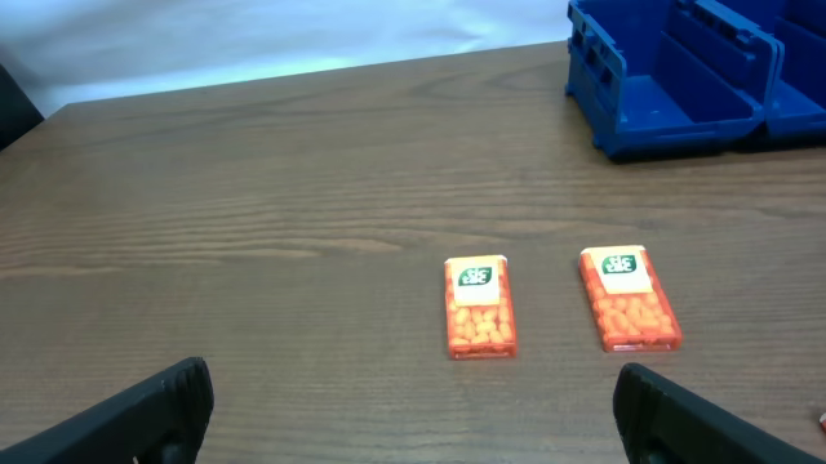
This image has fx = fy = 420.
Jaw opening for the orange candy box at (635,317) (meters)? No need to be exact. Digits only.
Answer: 0.04
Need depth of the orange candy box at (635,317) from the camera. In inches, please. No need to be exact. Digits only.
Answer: 9
